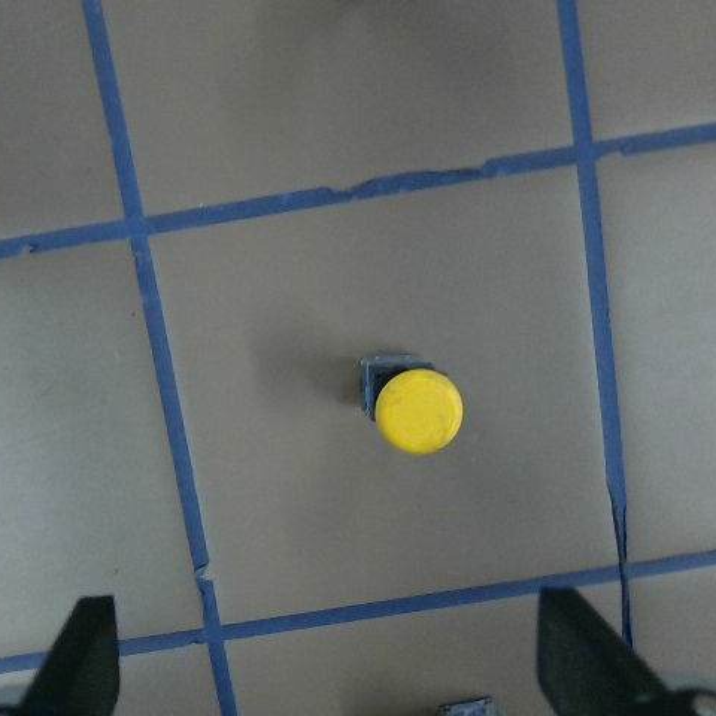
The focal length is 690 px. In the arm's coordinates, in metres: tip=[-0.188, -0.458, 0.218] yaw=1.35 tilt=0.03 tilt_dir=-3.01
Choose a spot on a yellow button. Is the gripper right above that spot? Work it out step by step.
Yellow button: pixel (419, 409)
Spot straight below the gripper: (298, 426)
Error right in the picture ≈ 0.051 m
Error up in the picture ≈ 0.022 m
Picture right, in the arm's axes = (cos(yaw), sin(yaw)) = (cos(1.35), sin(1.35)) = (0.219, 0.976)
Picture up, in the arm's axes = (-sin(yaw), cos(yaw)) = (-0.976, 0.219)
Move = error right * picture right + error up * picture up = 0.051 * (0.219, 0.976) + 0.022 * (-0.976, 0.219) = (-0.010, 0.055) m
Target = tip + move = (-0.188, -0.458) + (-0.010, 0.055) = (-0.198, -0.403) m
Distance to move = sqrt((-0.010)^2 + 0.055^2) = 0.056 m
Lined up (within 0.02 m)? 0.056 >= 0.02, so no
